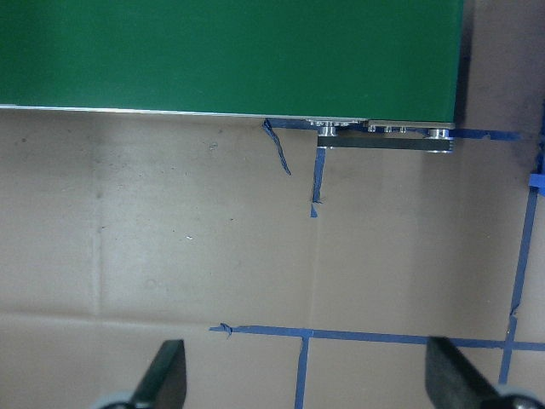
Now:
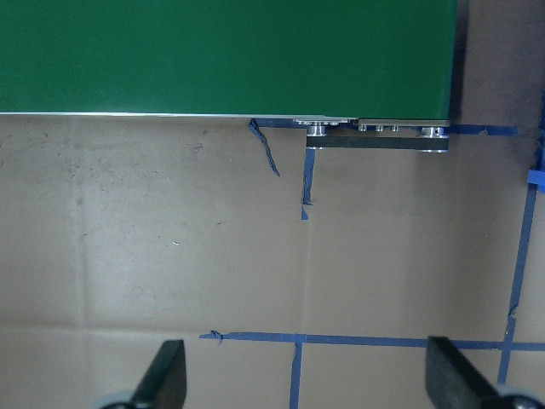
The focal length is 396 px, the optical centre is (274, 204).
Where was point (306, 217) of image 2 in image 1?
[315, 215]
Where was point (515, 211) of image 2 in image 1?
[517, 213]
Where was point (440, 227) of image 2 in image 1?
[444, 227]
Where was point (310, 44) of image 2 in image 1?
[324, 49]
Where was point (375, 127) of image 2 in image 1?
[383, 128]
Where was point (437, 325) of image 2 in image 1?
[440, 323]
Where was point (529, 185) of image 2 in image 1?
[530, 188]
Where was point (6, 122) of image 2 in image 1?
[32, 118]
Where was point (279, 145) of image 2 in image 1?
[291, 145]
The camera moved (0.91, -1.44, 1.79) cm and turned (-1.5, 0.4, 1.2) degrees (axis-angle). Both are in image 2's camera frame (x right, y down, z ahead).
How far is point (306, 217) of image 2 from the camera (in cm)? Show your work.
Same point in image 1: (315, 215)
Lens distortion: small
Without the rotation = (315, 215) rotated by (1.5, -0.4, -1.2) degrees = (312, 204)
Parallax in y = 204 - 217 = -13 px
Pixels from centre = 204 - 204 = 0 px
Depth = (focal length * move down - pixels from centre * move ahead) / parallax = (396 * (-1.44) - 0 * 1.79) / (-13) = (-570.24 - 0) / (-13) = -570.24 / (-13) = 43.9 cm
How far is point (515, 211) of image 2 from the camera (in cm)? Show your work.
Same point in image 1: (517, 213)
Lens distortion: small
Without the rotation = (517, 213) rotated by (1.5, -0.4, -1.2) degrees = (513, 198)
Parallax in y = 198 - 211 = -13 px
Pixels from centre = 198 - 204 = -6 px
Depth = (focal length * move down - pixels from centre * move ahead) / parallax = (396 * (-1.44) - (-6) * 1.79) / (-13) = (-570.24 - (-10.74)) / (-13) = -559.5 / (-13) = 43.0 cm
